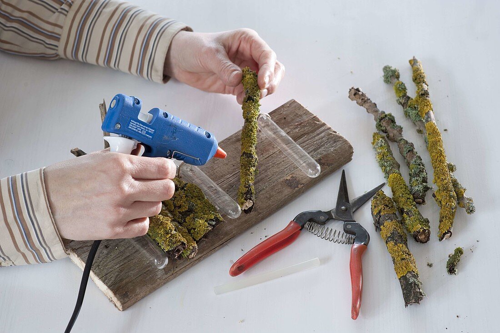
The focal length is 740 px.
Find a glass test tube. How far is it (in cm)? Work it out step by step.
Position in the image: (288, 145)
Opposite edges: (258, 116), (318, 174)
Size in pixels = √((318 - 258)² + (174 - 116)²) = 83 px
Actual size ≈ 9.4 cm
Depth = focal length · actual size / size in pixels = 740 · 9.4 / 83 = 83.8 cm
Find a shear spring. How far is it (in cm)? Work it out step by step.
Position in the image: (329, 233)
Opposite edges: (304, 225), (353, 241)
Size in pixels = √((353 - 304)² + (241 - 225)²) = 52 px
Actual size ≈ 5.4 cm
Depth = focal length · actual size / size in pixels = 740 · 5.4 / 52 = 76.8 cm
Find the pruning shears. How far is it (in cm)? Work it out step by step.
Position in the image: (325, 233)
Opposite edges: (230, 268), (362, 227)
Size in pixels = √((362 - 230)² + (268 - 227)²) = 138 px
Actual size ≈ 14.2 cm
Depth = focal length · actual size / size in pixels = 740 · 14.2 / 138 = 76.1 cm
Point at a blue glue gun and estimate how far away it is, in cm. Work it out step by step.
Position in the image: (157, 133)
Opposite edges: (105, 117), (225, 155)
Size in pixels = √((225 - 105)² + (155 - 117)²) = 126 px
Actual size ≈ 12.4 cm
Depth = focal length · actual size / size in pixels = 740 · 12.4 / 126 = 72.8 cm
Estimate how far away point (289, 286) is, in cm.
73.7
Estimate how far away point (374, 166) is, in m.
0.836
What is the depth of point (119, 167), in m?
0.685
